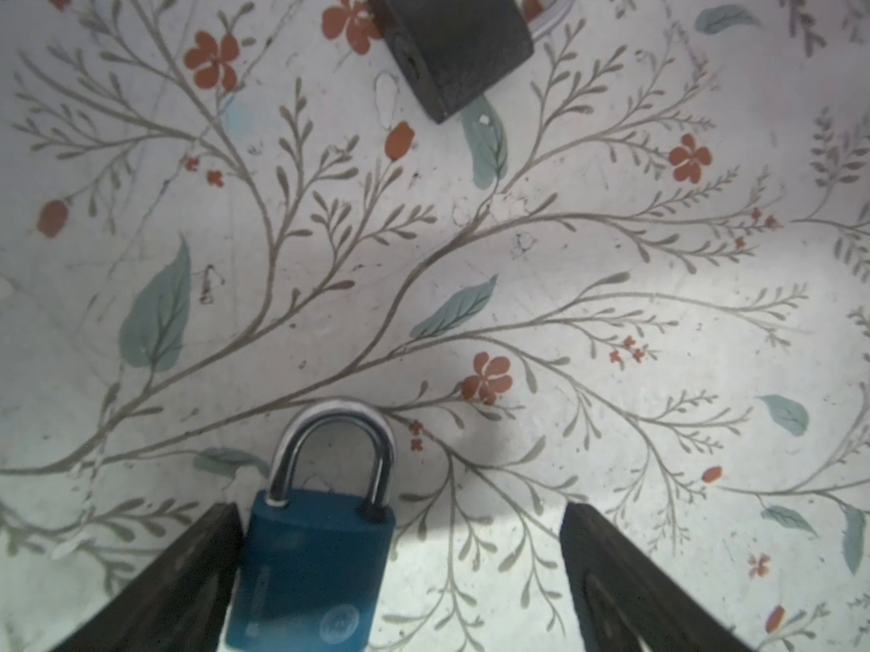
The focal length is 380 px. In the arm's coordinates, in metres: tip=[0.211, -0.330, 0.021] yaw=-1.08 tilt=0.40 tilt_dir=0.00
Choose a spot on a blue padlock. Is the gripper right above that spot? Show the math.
Blue padlock: pixel (309, 565)
Going straight down, the gripper lands at: (390, 498)
Offset right in the picture ≈ -0.022 m
Offset up in the picture ≈ -0.007 m
Picture right, in the arm's axes = (cos(yaw), sin(yaw)) = (cos(-1.08), sin(-1.08)) = (0.471, -0.882)
Picture up, in the arm's axes = (-sin(yaw), cos(yaw)) = (0.882, 0.471)
Move = offset right * picture right + offset up * picture up = -0.022 * (0.471, -0.882) + (-0.007) * (0.882, 0.471) = (-0.017, 0.016) m
Goal = tip + move = (0.211, -0.330) + (-0.017, 0.016) = (0.194, -0.314) m
Distance to move = sqrt((-0.017)^2 + 0.016^2) = 0.023 m
Lined up (within 0.02 m)? 0.023 >= 0.02, so no
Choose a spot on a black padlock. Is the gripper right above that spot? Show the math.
Black padlock: pixel (452, 37)
Going straight down, the gripper lands at: (390, 498)
Offset right in the picture ≈ 0.013 m
Offset up in the picture ≈ 0.110 m
Picture right, in the arm's axes = (cos(yaw), sin(yaw)) = (cos(-1.08), sin(-1.08)) = (0.471, -0.882)
Picture up, in the arm's axes = (-sin(yaw), cos(yaw)) = (0.882, 0.471)
Move = offset right * picture right + offset up * picture up = 0.013 * (0.471, -0.882) + 0.110 * (0.882, 0.471) = (0.103, 0.040) m
Goal = tip + move = (0.211, -0.330) + (0.103, 0.040) = (0.314, -0.290) m
Distance to move = sqrt(0.103^2 + 0.040^2) = 0.110 m
Lined up (within 0.02 m)? 0.110 >= 0.02, so no
